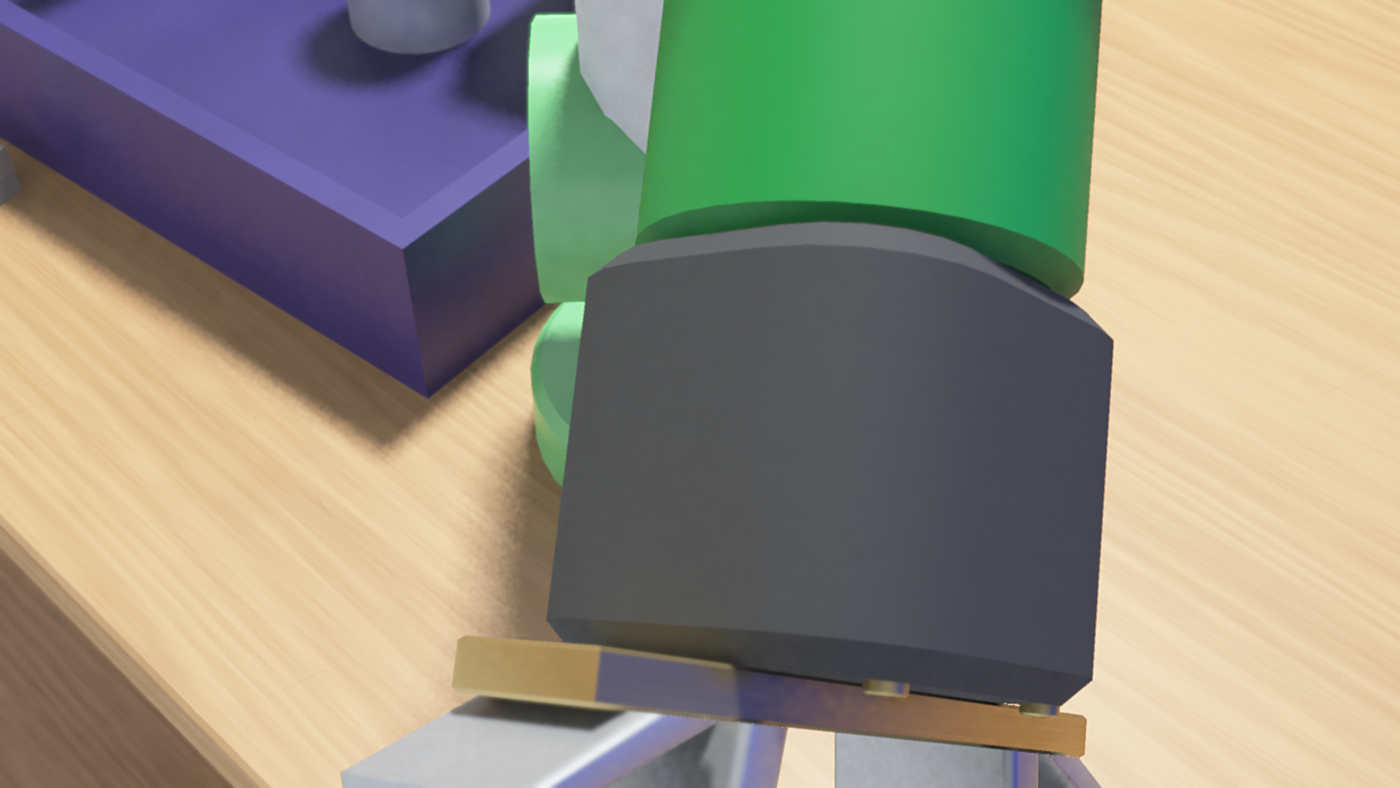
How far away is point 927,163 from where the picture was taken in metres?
0.195

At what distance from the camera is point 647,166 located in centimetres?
21.8

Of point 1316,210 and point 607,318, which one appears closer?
point 607,318

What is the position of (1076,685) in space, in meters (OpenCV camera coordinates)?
(0.045, 0.035, 0.207)

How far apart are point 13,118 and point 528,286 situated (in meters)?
0.254

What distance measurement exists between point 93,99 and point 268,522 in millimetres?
200

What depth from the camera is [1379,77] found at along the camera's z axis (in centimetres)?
79.5

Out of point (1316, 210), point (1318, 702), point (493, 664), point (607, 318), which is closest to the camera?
point (493, 664)

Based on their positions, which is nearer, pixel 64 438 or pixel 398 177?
pixel 64 438

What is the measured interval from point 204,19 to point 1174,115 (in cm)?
45.9

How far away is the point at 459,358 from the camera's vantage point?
65.6 cm

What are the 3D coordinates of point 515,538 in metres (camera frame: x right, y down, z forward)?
(-0.065, 0.051, 0.604)

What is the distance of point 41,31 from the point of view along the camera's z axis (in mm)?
693

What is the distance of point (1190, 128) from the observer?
768mm

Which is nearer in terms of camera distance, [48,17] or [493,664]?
[493,664]

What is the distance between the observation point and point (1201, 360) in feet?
2.181

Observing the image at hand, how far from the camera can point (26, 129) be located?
0.743m

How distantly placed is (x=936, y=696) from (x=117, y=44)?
0.702 meters

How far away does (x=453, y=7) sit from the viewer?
0.796 metres

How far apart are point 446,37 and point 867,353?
2.148 ft

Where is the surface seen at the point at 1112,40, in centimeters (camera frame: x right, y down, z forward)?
(19.6, -16.8, 81.7)

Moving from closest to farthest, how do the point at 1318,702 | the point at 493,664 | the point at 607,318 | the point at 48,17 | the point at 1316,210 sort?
the point at 493,664 < the point at 607,318 < the point at 1318,702 < the point at 1316,210 < the point at 48,17
